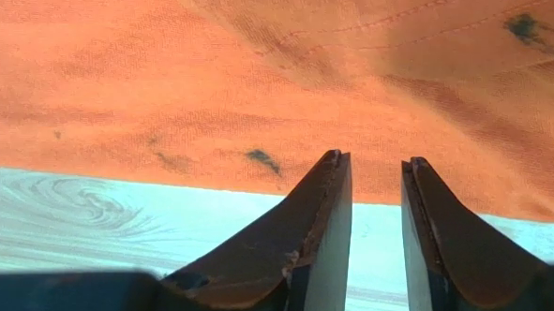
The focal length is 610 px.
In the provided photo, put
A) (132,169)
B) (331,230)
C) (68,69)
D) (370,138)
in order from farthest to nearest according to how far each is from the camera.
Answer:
(132,169)
(68,69)
(370,138)
(331,230)

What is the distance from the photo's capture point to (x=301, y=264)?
0.083 m

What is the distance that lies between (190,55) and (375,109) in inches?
2.27

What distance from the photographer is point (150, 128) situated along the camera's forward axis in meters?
0.217

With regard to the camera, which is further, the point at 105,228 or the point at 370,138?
the point at 105,228

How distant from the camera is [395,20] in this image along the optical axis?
0.144 m

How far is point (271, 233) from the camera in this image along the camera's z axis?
9.6cm

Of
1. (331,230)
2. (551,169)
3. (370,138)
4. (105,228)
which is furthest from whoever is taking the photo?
(105,228)

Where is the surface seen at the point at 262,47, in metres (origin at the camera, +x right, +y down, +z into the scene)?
(-0.003, -0.029, 0.163)

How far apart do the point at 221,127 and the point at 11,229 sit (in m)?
0.146

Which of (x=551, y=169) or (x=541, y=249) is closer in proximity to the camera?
(x=551, y=169)

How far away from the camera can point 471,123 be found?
0.159 m

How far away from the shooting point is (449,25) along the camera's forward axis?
0.140 metres

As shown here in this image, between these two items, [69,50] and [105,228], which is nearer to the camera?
[69,50]

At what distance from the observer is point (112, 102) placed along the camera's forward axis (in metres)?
0.214

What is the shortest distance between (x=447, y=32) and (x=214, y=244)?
148 mm

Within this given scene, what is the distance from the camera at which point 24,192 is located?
0.276 meters

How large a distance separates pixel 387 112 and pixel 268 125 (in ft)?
0.135

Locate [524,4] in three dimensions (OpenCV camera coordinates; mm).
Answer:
(57, -35, 130)

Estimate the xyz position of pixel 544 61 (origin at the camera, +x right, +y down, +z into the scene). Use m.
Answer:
(0.065, -0.023, 0.137)

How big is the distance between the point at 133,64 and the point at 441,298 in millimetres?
151

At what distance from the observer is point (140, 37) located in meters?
0.187

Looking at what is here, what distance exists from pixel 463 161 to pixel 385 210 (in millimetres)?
41
